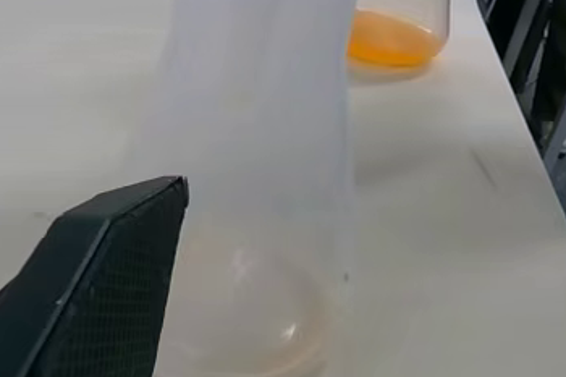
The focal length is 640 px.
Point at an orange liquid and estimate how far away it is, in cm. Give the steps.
Pixel: (384, 39)
Endpoints: (391, 67), (400, 19)
Size in the image = √((400 − 391)² + (67 − 19)²) = 49 px
Real size ≈ 3.2 cm
Distance from the camera = focal length × real size / size in the image = 640 × 3.2 / 49 = 41.8 cm
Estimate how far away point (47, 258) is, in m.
0.069
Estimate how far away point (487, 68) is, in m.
0.474
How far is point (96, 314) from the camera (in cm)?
6.7
